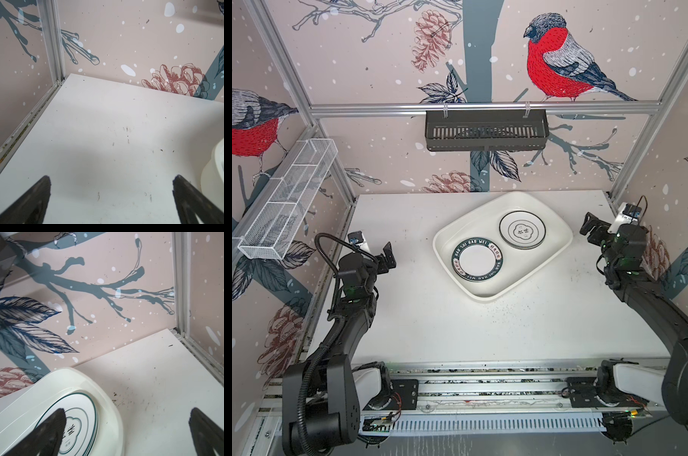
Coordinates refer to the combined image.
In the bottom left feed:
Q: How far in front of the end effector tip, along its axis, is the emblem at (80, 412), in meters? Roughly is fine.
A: 0.17 m
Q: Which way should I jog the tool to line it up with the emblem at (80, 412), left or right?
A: left
